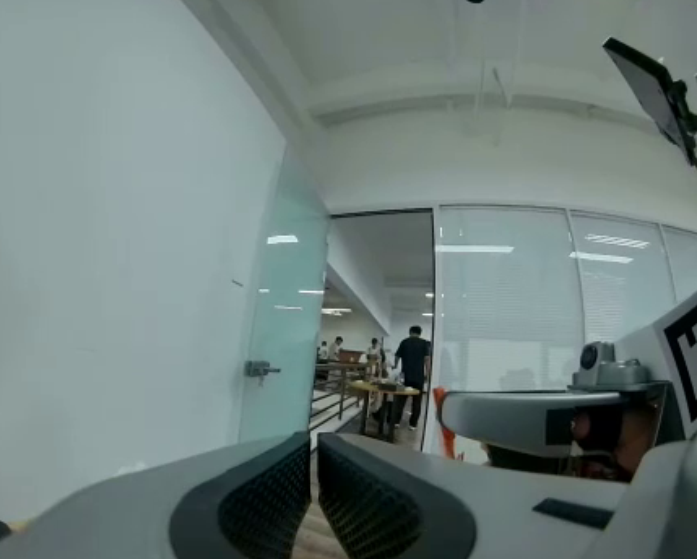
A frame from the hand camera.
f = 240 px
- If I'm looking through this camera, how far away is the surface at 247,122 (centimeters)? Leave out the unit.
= 116.7
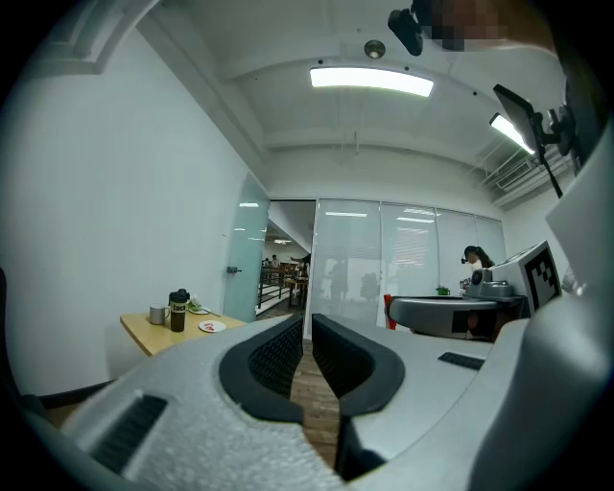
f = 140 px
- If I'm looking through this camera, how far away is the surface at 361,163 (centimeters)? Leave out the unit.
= 247.0
